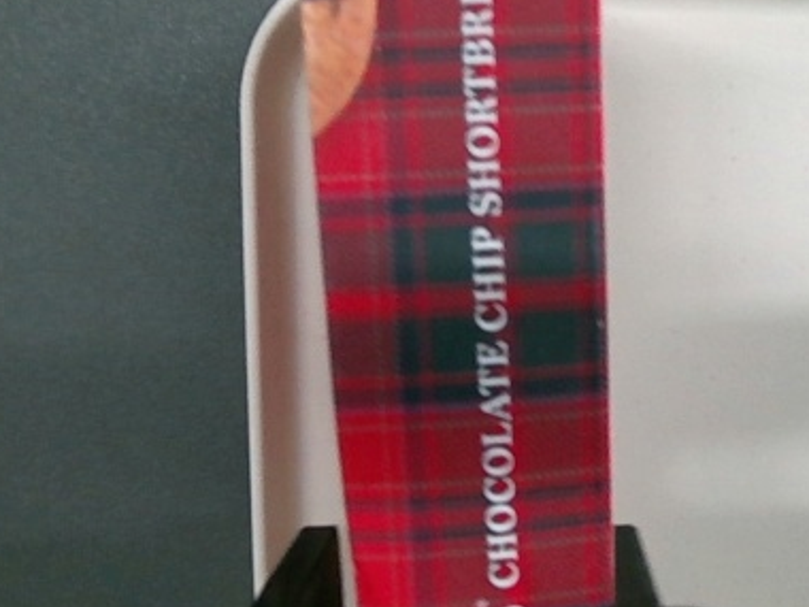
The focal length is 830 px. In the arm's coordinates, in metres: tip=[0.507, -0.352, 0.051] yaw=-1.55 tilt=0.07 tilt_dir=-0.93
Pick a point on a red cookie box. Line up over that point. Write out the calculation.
Red cookie box: at (463, 299)
Where the gripper would land: (460, 552)
Error right in the picture ≈ 0.002 m
Error up in the picture ≈ 0.057 m
Picture right, in the arm's axes = (cos(yaw), sin(yaw)) = (cos(-1.55), sin(-1.55)) = (0.021, -1.000)
Picture up, in the arm's axes = (-sin(yaw), cos(yaw)) = (1.000, 0.021)
Move = error right × picture right + error up × picture up = 0.002 × (0.021, -1.000) + 0.057 × (1.000, 0.021) = (0.057, -0.001) m
Goal = tip + move = (0.507, -0.352) + (0.057, -0.001) = (0.564, -0.353) m
Distance to move = √(0.057² + (-0.001)²) = 0.057 m
Lined up before the move (within 0.02 m)? 0.057 ≥ 0.02, so no
